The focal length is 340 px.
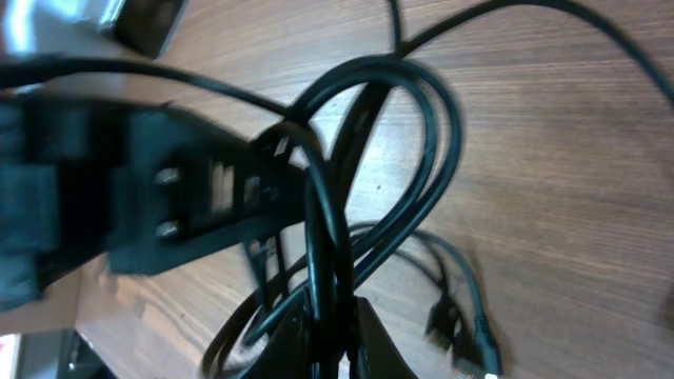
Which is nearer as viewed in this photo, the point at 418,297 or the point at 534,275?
the point at 534,275

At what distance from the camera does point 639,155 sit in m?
0.226

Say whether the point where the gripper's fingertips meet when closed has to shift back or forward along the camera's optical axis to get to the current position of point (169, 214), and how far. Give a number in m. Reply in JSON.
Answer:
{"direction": "forward", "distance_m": 0.035}

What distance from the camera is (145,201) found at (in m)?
0.126

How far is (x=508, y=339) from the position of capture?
26.4cm

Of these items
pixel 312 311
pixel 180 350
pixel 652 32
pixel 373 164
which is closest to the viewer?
pixel 312 311

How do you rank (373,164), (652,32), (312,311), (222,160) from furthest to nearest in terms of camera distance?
(373,164) → (652,32) → (222,160) → (312,311)

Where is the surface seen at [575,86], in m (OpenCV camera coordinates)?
(0.180, -0.076, 0.251)

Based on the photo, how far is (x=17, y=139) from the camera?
0.096 meters

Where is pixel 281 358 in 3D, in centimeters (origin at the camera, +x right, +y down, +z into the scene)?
(-0.9, 3.0, 6.1)

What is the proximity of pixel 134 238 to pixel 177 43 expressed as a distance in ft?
2.006

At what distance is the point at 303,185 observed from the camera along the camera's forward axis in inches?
5.73

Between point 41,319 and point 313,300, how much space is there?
3.255 feet

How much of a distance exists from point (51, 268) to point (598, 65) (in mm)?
332

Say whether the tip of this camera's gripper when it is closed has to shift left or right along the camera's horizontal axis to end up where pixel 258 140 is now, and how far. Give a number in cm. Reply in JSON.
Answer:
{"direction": "left", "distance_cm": 3.1}

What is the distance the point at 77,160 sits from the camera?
4.16 inches

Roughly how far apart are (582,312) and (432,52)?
24.6 cm

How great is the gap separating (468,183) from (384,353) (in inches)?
10.04

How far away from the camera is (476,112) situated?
293 millimetres

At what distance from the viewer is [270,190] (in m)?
0.142

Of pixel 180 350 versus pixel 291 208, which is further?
pixel 180 350

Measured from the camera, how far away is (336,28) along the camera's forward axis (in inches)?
15.56

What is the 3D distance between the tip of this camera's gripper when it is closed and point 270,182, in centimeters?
6.5

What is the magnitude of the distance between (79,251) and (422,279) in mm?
263

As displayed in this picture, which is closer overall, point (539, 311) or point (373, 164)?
point (539, 311)

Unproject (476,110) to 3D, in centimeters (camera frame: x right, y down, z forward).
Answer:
(12.3, -6.8, 29.3)

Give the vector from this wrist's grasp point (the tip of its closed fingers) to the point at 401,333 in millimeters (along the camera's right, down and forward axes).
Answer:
(64, 100, 222)
